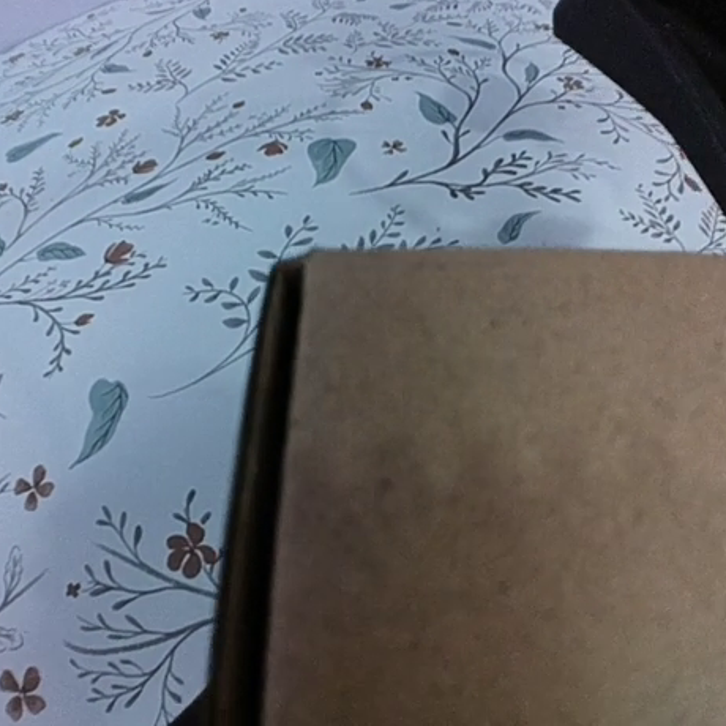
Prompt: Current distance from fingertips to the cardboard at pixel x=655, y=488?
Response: 7 centimetres

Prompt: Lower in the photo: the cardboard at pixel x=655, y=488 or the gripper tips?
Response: the gripper tips

